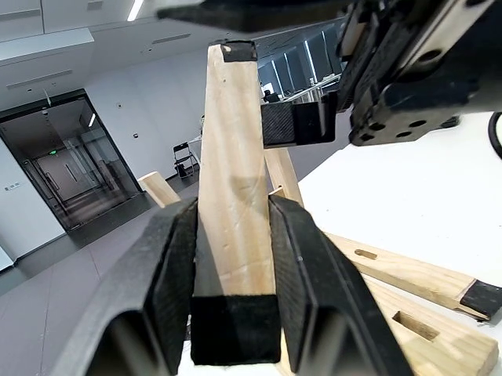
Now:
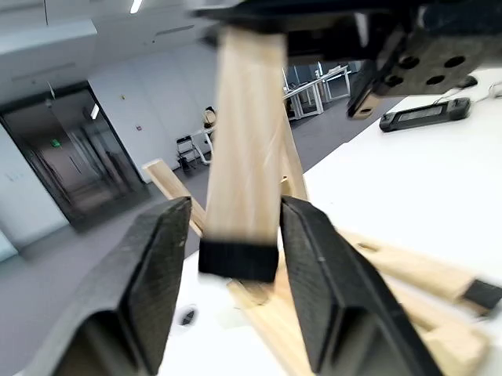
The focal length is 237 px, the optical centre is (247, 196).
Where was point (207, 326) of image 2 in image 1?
hidden
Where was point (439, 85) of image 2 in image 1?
moved
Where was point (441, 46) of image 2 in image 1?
moved
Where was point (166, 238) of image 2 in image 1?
on the gripper
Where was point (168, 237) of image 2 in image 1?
on the gripper
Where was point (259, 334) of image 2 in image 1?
hidden
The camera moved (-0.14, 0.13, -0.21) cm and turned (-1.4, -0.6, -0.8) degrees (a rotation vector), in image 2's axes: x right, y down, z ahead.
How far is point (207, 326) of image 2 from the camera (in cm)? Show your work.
Same point in image 1: hidden, so can't triangulate
Depth by eye ≈ 35.5 cm
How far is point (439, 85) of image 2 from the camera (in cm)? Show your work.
Same point in image 1: it moved, so can't triangulate
Depth by eye ≈ 10.2 cm
